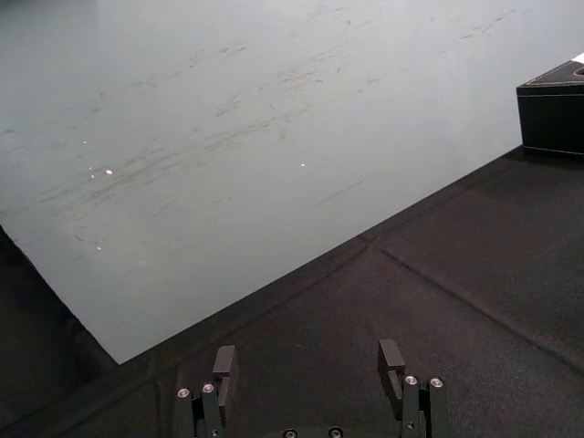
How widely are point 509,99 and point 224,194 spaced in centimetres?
66.3

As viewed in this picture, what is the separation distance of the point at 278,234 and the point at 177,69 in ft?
1.141

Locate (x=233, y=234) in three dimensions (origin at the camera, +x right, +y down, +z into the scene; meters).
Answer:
(-0.119, 0.030, 0.699)

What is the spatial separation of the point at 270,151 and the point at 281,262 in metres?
0.227

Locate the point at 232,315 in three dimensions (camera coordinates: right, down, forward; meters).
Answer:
(-0.097, 0.149, 0.561)

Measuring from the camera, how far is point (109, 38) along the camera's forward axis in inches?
22.44

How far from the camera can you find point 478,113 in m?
0.790

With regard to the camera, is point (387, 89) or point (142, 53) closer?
point (142, 53)

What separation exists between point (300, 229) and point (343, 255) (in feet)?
0.570

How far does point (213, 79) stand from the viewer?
61.3 centimetres

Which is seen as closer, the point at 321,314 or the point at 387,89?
the point at 321,314

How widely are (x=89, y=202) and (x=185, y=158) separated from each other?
0.179 meters

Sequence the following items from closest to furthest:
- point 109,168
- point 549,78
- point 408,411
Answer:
point 408,411
point 549,78
point 109,168

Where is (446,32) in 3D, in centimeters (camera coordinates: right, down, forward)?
(29.8, -36.8, 70.6)

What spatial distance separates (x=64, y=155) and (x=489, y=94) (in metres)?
0.844

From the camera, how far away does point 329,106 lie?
0.681 metres

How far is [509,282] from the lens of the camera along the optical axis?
360 millimetres

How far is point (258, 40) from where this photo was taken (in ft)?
2.017

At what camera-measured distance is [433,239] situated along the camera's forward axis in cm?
50.4

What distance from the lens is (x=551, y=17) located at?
30.12 inches

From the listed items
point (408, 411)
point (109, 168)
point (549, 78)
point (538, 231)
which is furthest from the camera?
point (109, 168)

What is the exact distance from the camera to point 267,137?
0.665 metres
